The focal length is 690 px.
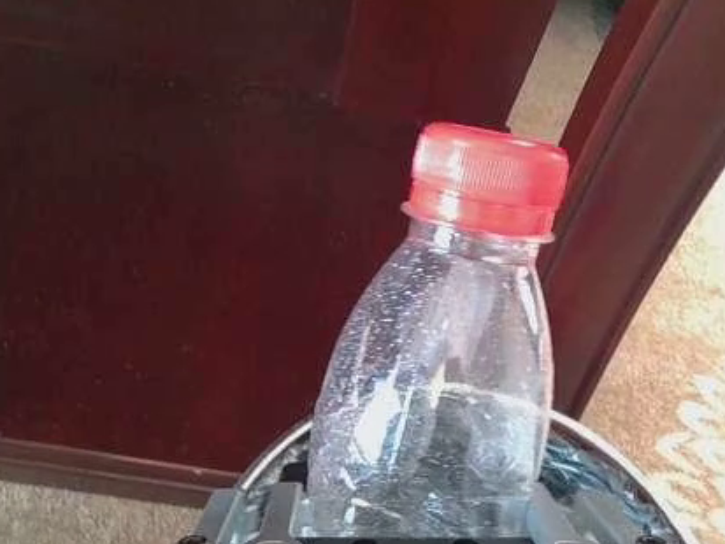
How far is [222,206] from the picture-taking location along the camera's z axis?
2.076ft

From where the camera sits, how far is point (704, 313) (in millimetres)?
719

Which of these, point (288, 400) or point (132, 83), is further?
point (132, 83)

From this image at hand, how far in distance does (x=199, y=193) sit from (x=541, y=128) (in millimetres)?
450

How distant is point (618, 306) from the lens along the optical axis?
0.367 metres

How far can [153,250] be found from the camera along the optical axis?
58.7 cm

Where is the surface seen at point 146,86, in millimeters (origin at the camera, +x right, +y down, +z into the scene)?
(-220, -188, 714)

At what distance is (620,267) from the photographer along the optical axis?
1.156ft

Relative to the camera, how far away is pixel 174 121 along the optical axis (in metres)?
0.693

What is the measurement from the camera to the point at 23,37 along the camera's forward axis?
70.9cm

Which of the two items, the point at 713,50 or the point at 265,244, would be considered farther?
the point at 265,244

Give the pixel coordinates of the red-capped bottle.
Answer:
(439, 386)

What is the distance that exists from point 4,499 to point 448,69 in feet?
1.812

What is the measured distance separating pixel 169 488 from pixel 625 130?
15.25 inches

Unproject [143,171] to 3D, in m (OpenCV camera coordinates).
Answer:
(-0.203, -0.093, 0.644)

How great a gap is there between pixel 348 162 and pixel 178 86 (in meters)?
0.197

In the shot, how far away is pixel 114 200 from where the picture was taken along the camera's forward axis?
61.4 centimetres

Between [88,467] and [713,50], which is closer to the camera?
[713,50]
